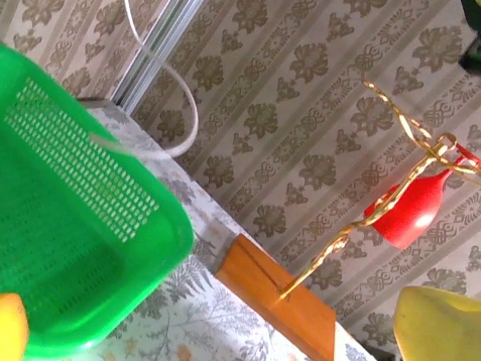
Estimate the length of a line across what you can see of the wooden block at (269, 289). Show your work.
Physical size ≈ 20.8 cm
Edge pixels: (228, 254), (333, 344)
Size in the image = √((333 − 228)² + (344 − 254)²) = 138 px
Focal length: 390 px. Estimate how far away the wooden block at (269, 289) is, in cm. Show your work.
Depth = focal length × physical size ÷ size in the image = 390 × 20.8 ÷ 138 = 58.8 cm
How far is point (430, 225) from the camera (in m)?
0.649
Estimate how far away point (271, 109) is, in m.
0.728
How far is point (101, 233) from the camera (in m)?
0.489
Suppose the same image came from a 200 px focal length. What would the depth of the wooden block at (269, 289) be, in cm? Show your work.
Depth = focal length × physical size ÷ size in the image = 200 × 20.8 ÷ 138 = 30.1 cm
